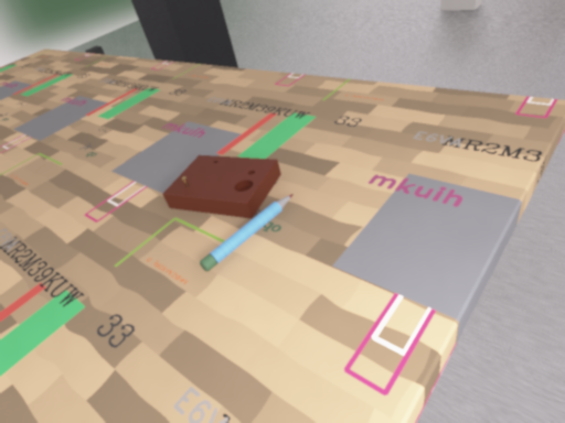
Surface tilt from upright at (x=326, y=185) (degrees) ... 90 degrees
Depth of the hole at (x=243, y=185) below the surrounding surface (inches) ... 0.3 inches
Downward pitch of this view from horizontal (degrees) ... 39 degrees
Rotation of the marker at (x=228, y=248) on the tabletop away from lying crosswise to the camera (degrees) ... 46 degrees
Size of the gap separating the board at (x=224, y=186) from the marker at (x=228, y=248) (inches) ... 0.4 inches
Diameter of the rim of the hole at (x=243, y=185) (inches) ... 0.7 inches
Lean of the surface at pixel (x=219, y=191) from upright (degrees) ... 90 degrees
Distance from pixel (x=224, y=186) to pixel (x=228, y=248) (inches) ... 3.1 inches
